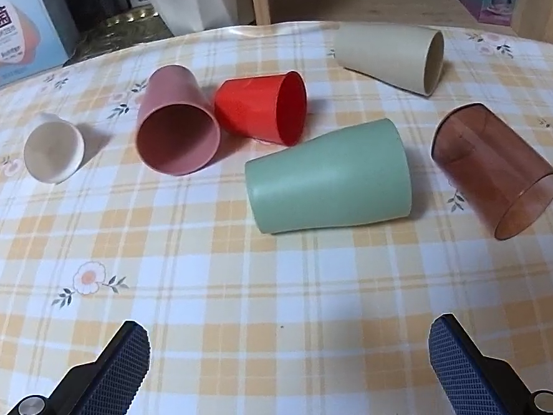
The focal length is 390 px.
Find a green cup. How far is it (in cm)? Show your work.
Pixel: (348, 177)
Opposite edges: (250, 202), (407, 164)
Size in the image = √((407 - 250)² + (202 - 164)²) = 162 px
True size ≈ 10.3 cm
Depth = focal length × true size / size in the image = 390 × 10.3 / 162 = 24.8 cm
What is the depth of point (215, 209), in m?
0.30
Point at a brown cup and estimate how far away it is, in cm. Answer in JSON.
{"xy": [508, 183], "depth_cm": 22.7}
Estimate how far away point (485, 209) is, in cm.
25.5
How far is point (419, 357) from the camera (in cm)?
22.4
